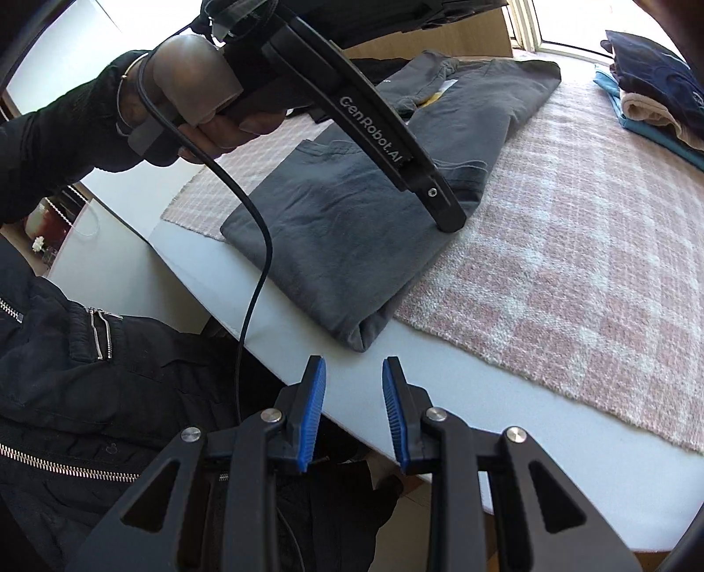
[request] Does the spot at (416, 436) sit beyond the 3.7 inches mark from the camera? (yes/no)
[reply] no
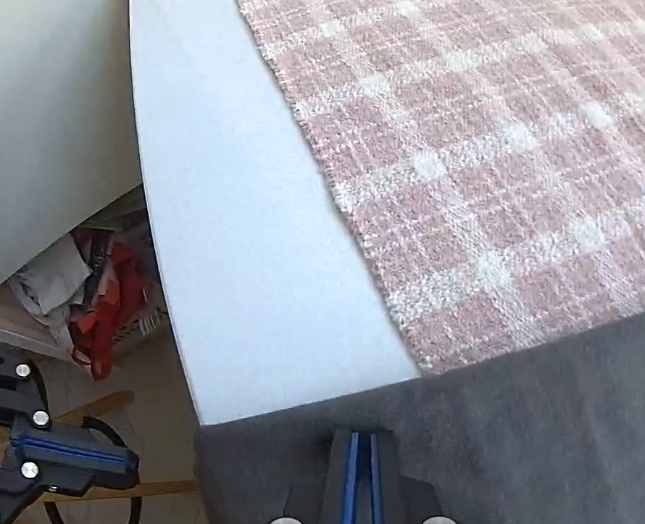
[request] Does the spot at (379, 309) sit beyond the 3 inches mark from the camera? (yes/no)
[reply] yes
